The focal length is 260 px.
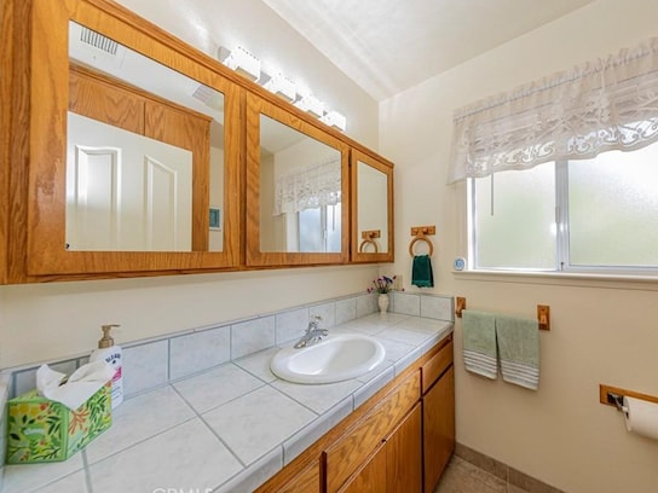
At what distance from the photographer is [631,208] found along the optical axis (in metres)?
1.09

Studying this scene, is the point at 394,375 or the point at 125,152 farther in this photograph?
the point at 394,375

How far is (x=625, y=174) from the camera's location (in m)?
1.10

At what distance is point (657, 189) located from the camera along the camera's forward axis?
40.7 inches

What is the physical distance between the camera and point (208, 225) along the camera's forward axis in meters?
0.92

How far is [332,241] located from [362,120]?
1.01 metres

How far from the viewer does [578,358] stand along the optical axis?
1.13 meters

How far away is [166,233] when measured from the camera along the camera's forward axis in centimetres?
84

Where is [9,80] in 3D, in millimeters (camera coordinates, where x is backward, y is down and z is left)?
(-611, -356, 678)

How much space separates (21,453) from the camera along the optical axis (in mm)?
580

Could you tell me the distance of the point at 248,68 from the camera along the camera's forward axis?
3.69 feet

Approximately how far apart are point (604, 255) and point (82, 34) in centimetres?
210

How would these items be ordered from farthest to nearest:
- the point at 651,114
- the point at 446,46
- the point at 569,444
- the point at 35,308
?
the point at 446,46
the point at 569,444
the point at 651,114
the point at 35,308

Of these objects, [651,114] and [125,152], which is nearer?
[125,152]

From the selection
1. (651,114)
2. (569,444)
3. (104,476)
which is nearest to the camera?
(104,476)

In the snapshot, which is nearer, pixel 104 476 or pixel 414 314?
pixel 104 476

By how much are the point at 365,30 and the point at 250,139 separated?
103 cm

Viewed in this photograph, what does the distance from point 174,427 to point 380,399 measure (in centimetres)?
63

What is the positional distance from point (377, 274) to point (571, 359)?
1.14 m

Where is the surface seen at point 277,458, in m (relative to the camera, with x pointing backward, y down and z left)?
(-0.58, 0.48, 0.11)

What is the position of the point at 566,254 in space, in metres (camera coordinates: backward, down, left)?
(-1.25, 0.04, -1.25)

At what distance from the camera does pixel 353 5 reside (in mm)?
1274

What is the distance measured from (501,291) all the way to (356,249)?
0.85 metres
